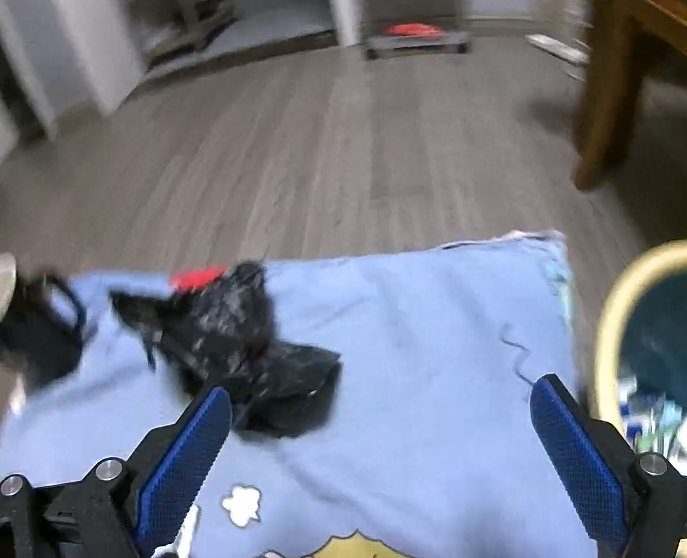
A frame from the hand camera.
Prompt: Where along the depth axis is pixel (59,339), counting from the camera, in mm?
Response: 301 millimeters

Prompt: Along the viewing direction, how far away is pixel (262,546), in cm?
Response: 21.0 centimeters

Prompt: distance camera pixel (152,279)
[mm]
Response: 357 millimeters

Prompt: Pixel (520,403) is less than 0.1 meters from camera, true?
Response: no

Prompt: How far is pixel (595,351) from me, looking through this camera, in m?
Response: 0.214 meters

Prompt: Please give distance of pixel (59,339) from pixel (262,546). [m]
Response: 0.257 meters

